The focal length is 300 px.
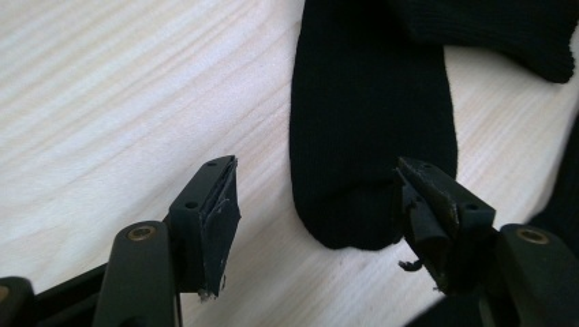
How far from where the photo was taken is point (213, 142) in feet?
0.42

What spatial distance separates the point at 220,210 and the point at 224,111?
6.2 centimetres

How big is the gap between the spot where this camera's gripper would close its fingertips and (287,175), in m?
0.02

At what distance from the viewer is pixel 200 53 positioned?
0.14 m

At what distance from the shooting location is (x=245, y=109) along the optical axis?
0.443 ft

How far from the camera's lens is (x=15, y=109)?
12.0 cm

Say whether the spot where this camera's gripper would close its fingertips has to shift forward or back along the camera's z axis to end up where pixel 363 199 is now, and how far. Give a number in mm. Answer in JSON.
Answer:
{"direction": "forward", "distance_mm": 21}

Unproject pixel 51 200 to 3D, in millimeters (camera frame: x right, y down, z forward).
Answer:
(-93, 15, 115)

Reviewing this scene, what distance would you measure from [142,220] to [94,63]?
0.07 metres

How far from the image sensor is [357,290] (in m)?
0.13

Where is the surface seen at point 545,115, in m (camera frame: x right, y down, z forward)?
(0.140, -0.027, 0.161)

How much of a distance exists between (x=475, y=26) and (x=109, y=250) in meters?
0.21

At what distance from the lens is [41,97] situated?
0.12m

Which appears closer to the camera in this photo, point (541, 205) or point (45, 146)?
point (45, 146)

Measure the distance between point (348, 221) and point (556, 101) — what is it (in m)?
0.14

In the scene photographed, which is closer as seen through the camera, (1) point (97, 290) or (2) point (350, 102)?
(1) point (97, 290)

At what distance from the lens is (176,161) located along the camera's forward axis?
4.95 inches

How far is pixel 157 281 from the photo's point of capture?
5.3cm

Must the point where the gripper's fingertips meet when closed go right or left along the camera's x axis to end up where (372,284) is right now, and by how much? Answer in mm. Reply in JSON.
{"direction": "right", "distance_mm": 26}

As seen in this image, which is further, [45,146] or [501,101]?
[501,101]

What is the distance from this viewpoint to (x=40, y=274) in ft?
0.36

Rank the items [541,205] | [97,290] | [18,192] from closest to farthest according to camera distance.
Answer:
[97,290], [18,192], [541,205]

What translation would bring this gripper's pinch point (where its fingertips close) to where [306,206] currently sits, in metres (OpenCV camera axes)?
(-0.002, 0.011, 0.016)

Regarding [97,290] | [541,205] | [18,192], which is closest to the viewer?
[97,290]

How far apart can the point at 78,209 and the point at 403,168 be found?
0.402 ft

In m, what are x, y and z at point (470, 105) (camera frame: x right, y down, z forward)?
(0.095, -0.031, 0.154)

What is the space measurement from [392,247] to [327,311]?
4.0cm
